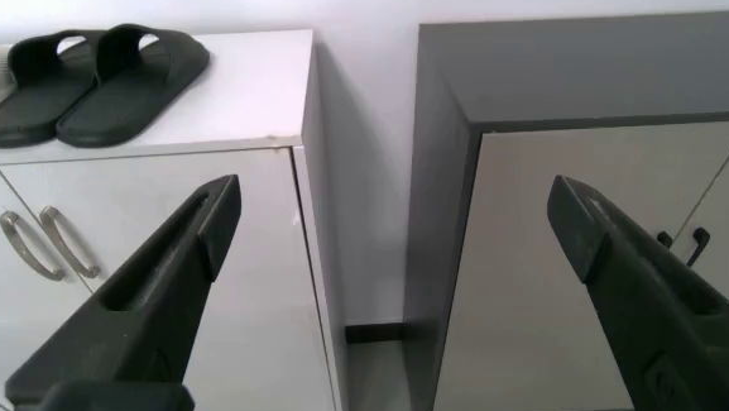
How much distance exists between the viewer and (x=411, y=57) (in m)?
0.658

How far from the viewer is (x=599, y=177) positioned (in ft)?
1.423

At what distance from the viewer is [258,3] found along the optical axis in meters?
0.588

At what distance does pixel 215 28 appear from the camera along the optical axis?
23.60 inches

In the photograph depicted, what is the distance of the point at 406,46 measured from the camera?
2.119ft

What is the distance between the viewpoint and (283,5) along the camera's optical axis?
594 millimetres

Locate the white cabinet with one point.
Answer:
(271, 96)

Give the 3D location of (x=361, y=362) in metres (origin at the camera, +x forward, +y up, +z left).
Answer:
(1.027, -0.393, 0.006)

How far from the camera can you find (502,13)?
25.23 inches

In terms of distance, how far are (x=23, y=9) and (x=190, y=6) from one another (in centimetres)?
21.7

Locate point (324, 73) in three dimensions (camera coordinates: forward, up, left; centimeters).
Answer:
(66.4, 21.1, 6.4)

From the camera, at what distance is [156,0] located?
0.571 meters
